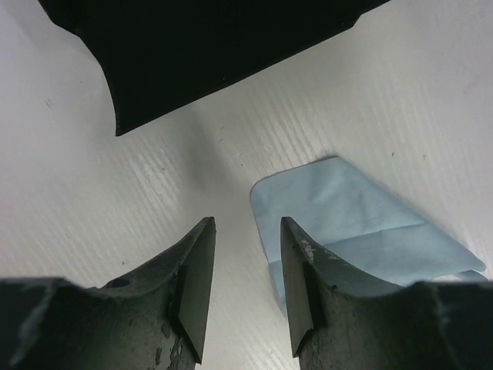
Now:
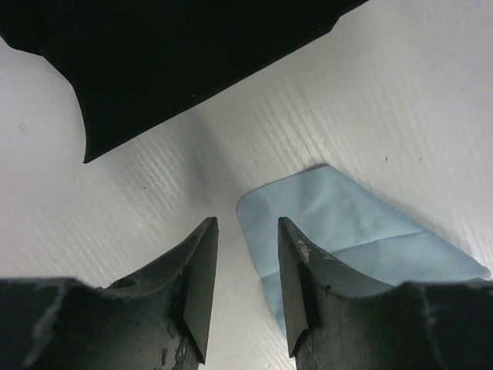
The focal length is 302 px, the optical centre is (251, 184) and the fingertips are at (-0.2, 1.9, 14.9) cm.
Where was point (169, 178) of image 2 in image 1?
[187, 162]
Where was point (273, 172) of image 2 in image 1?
[286, 160]
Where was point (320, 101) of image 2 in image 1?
[334, 96]
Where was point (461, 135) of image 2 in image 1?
[462, 135]
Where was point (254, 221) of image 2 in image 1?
[266, 207]
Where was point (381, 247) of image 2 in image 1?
[385, 237]
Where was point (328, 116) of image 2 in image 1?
[341, 111]
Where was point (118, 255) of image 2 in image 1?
[133, 234]
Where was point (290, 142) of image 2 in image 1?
[303, 133]
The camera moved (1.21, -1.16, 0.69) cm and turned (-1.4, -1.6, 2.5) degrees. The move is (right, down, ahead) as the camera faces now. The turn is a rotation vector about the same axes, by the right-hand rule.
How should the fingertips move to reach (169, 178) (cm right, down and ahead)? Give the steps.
In image 1: (187, 162)
Lens distortion: small
Without the rotation = (187, 162) rotated by (1.4, 1.6, -2.5) degrees = (195, 157)
Shift in x = 195 - 169 = 26 px
Pixels from centre = 195 - 251 = -56 px
Depth = (focal length · move right - pixels from centre · move ahead) / shift = (302 · 1.21 - (-56) · 0.69) / 26 = (365.42 - (-38.64)) / 26 = 404.06 / 26 = 15.5 cm
Right of the camera = (x - centre x) · depth / focal length = (169 - 251) · 15.5 / 302 = -4.2 cm
Down from the camera = (y - centre y) · depth / focal length = (178 - 184) · 15.5 / 302 = -0.3 cm
From the fingertips = (right, down, depth) - fingertips = (-4.2, -0.3, 15.5) - (-0.2, 1.9, 14.9) = (-4.0, -2.2, 0.6) cm
Between the fingers? no
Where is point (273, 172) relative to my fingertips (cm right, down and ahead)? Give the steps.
In image 1: (286, 160)
Lens distortion: small
Without the rotation = (286, 160) rotated by (1.4, 1.6, -2.5) degrees = (293, 151)
Shift in y = 151 - 172 = -21 px
Pixels from centre = 151 - 184 = -33 px
Depth = (focal length · move down - pixels from centre · move ahead) / shift = (302 · (-1.16) - (-33) · 0.69) / (-21) = (-350.32 - (-22.77)) / (-21) = -327.55 / (-21) = 15.6 cm
Right of the camera = (x - centre x) · depth / focal length = (273 - 251) · 15.6 / 302 = 1.1 cm
Down from the camera = (y - centre y) · depth / focal length = (172 - 184) · 15.6 / 302 = -0.6 cm
From the fingertips = (right, down, depth) - fingertips = (1.1, -0.6, 15.6) - (-0.2, 1.9, 14.9) = (1.3, -2.5, 0.7) cm
Between the fingers? no
